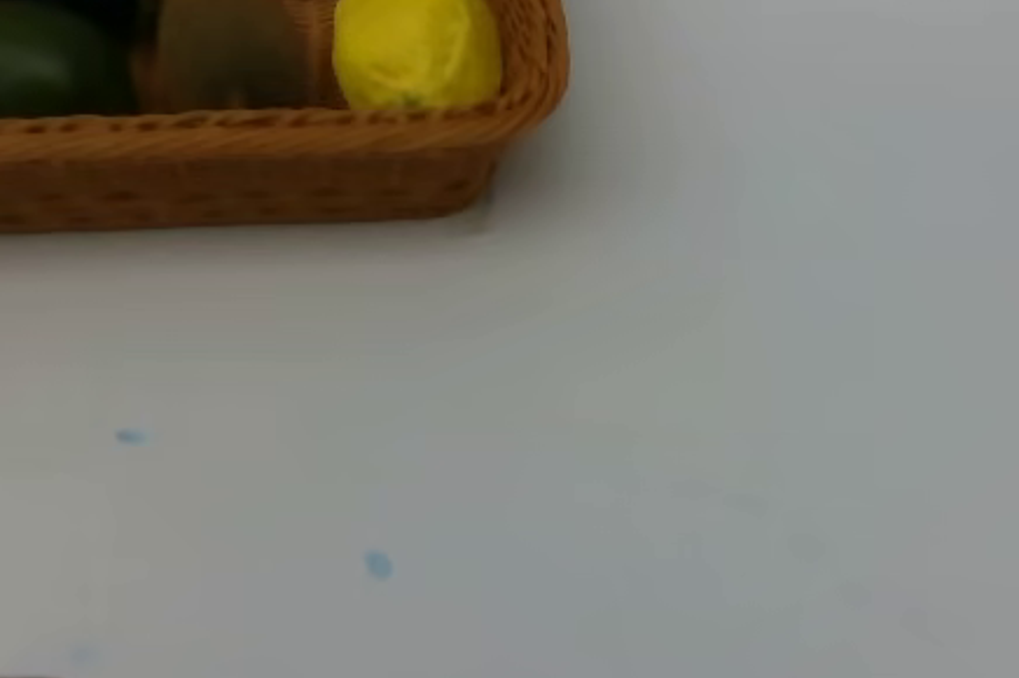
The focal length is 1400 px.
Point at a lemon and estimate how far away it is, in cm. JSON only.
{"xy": [417, 26], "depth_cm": 46.5}
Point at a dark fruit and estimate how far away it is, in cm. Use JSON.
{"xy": [10, 57], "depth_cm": 46.7}
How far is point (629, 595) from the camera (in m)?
0.395
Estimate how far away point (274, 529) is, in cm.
40.8
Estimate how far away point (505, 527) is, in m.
0.410
